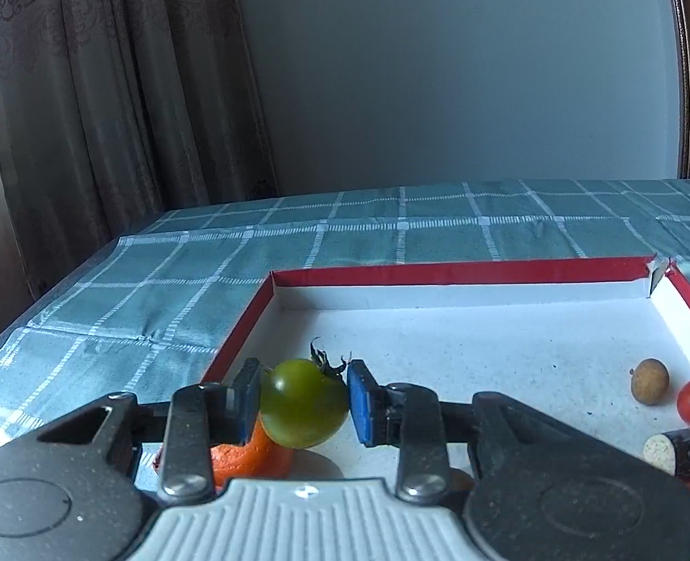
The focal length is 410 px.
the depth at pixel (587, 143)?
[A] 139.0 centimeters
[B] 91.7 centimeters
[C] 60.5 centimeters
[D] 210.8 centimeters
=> B
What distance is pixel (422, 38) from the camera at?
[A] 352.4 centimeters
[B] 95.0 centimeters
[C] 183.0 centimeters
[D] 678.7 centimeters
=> B
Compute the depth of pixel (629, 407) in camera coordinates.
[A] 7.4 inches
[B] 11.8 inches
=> A
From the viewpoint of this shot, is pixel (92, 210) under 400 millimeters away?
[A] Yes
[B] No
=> B
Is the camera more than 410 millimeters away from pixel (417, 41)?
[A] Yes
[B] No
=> A
